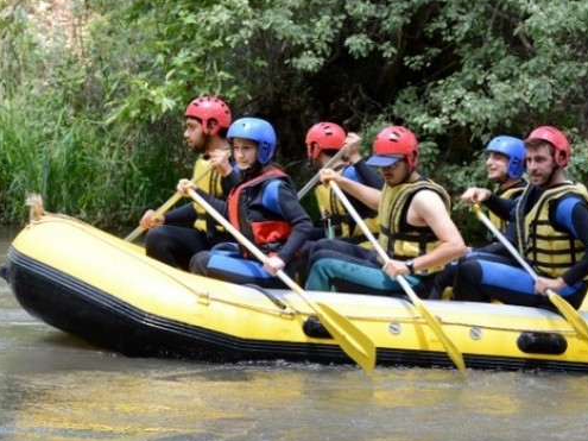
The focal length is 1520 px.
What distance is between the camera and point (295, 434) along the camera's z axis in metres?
5.74

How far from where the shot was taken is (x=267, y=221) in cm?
750

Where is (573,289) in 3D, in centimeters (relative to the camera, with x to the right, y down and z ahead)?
(134, 33, 727)

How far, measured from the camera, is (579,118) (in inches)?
459

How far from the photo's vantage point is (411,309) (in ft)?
23.5

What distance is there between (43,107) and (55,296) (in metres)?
6.46

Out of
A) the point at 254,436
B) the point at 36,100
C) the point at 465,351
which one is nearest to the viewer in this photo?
the point at 254,436

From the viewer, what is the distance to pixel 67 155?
12.9 m

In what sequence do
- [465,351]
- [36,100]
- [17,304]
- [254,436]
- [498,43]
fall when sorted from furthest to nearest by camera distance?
[36,100], [498,43], [17,304], [465,351], [254,436]

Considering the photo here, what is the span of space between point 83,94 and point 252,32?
2481 millimetres

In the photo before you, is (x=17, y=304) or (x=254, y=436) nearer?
(x=254, y=436)

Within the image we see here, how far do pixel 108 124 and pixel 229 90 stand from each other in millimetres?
1683

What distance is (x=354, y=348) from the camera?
6901 millimetres

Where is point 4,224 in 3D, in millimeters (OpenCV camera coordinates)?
(-2463, 29, 13076)

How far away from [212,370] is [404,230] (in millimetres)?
1132

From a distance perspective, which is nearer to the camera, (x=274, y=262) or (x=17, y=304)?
(x=274, y=262)

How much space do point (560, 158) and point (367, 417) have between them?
1787mm

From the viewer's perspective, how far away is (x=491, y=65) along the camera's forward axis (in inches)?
452

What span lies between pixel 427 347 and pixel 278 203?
39.9 inches

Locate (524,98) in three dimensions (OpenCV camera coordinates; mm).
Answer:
(1657, -880, 10864)

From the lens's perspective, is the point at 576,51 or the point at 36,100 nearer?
the point at 576,51

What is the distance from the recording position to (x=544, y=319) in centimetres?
719

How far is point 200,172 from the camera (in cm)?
818
